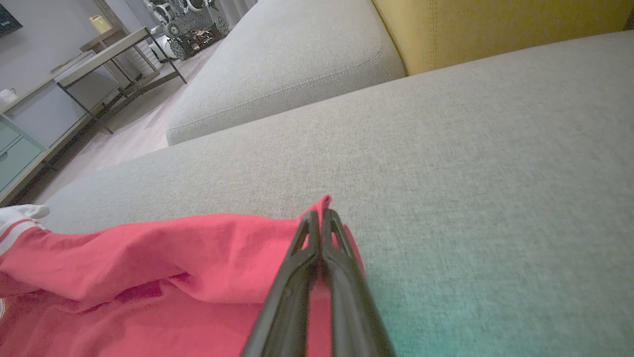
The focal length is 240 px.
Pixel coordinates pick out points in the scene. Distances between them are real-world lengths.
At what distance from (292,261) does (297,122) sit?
0.24m

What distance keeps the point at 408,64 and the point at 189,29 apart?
123.51 inches

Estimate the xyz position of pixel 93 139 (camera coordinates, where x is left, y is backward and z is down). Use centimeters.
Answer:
(188.6, -198.9, -49.3)

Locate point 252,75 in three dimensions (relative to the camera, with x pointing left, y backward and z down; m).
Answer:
(0.137, -0.514, -0.261)

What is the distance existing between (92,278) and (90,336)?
3.9 cm

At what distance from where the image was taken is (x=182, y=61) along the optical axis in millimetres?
2727

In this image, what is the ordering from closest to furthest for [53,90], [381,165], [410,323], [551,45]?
[410,323], [381,165], [551,45], [53,90]

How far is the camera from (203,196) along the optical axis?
247 mm

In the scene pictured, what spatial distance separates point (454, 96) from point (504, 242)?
0.510 feet

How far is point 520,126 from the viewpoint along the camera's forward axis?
177 millimetres

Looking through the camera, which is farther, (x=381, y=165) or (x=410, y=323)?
(x=381, y=165)

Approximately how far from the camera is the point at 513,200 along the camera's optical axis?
0.471ft

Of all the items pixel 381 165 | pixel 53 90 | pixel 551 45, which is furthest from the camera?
pixel 53 90

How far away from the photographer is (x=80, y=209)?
34.5 centimetres

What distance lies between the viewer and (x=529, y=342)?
103 millimetres

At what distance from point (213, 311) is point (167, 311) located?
0.04 metres

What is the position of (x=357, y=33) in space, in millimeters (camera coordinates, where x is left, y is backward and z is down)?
(-83, -498, -339)

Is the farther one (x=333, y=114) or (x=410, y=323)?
(x=333, y=114)

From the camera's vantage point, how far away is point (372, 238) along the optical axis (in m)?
0.16

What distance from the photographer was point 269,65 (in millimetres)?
509

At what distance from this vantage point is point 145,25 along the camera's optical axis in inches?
120.43

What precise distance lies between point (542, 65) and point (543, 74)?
0.069 ft

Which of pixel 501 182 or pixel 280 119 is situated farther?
pixel 280 119
